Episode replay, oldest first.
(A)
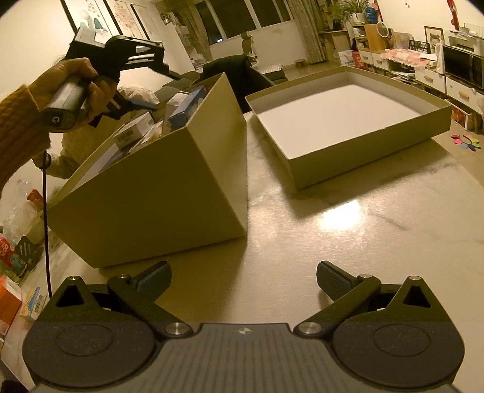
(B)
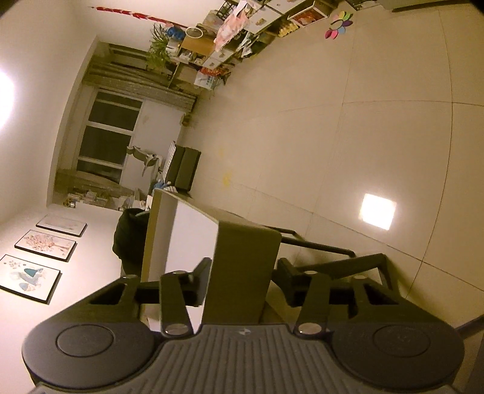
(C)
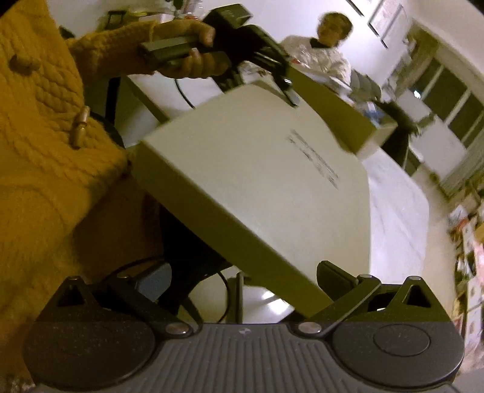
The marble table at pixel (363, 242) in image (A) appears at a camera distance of 6.5 inches.
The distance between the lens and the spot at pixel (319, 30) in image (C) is 37.9 inches.
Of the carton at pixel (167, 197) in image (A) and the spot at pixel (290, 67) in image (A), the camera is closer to the carton at pixel (167, 197) in image (A).
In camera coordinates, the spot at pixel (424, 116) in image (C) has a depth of 124.4 inches.
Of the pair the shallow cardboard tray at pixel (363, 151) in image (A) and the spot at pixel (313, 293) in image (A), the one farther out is the shallow cardboard tray at pixel (363, 151) in image (A).
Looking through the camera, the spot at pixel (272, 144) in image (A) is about 13.0 inches away.
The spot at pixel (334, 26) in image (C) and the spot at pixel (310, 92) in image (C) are 39.1 inches apart.
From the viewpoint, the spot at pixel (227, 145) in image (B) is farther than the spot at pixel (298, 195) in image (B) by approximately 41.5 inches.
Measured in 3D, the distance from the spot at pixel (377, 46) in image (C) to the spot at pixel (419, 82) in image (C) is 85.8 inches.
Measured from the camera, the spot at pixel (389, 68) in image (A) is 72.7 inches away.
